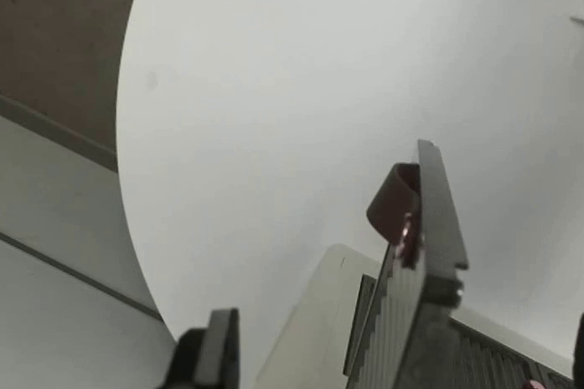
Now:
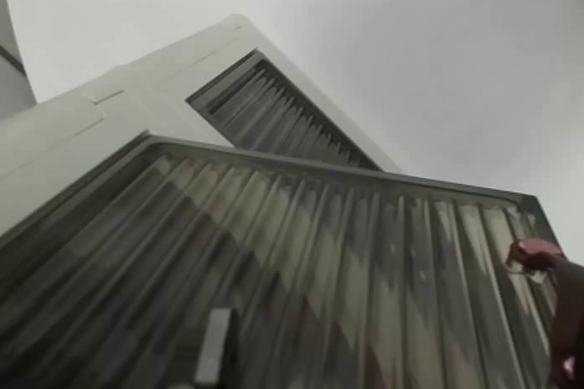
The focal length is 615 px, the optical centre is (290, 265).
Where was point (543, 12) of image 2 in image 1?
out of view
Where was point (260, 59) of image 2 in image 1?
[371, 282]
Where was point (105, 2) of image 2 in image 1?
[226, 263]
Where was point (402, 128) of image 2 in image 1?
[505, 298]
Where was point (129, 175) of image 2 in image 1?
out of view
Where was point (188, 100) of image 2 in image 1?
[343, 366]
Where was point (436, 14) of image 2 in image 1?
[507, 203]
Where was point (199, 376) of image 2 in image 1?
on the gripper
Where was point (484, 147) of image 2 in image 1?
out of view
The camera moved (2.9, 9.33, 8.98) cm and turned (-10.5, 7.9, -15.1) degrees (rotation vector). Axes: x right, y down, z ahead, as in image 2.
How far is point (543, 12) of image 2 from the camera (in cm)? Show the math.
Match in image 1: out of view, so can't triangulate
Depth by eye ≈ 53.0 cm
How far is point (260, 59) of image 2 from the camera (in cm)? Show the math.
Match in image 1: (371, 282)
Lens distortion: small
With the camera's turn undone = (371, 282) rotated by (10.5, -7.9, 15.1) degrees = (294, 179)
Shift in y = 179 - 59 = 120 px
Pixels from centre = 179 - 265 = -86 px
Depth = (focal length × move down - pixels from centre × move ahead) / shift = (615 × 9.33 - (-86) × 8.98) / 120 = (5737.95 - (-772.28)) / 120 = 6510.23 / 120 = 54.3 cm
